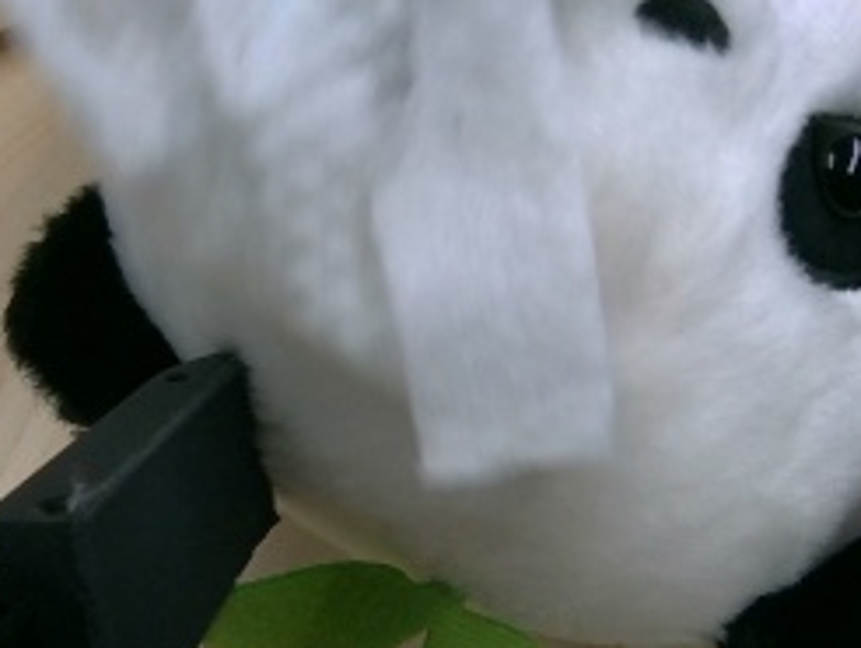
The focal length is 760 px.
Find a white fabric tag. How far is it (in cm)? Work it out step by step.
Location: (481, 208)
Edge pixels: (375, 211), (583, 178)
Apparent size = √((583 − 375)² + (211 − 178)²) = 211 px
Actual size ≈ 2.1 cm
Depth = focal length × actual size ÷ apparent size = 760 × 2.1 ÷ 211 = 7.6 cm
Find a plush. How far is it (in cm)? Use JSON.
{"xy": [572, 180], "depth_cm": 7.2}
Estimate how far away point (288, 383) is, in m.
0.08
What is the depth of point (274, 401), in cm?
8.4
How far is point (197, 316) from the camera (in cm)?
8.8
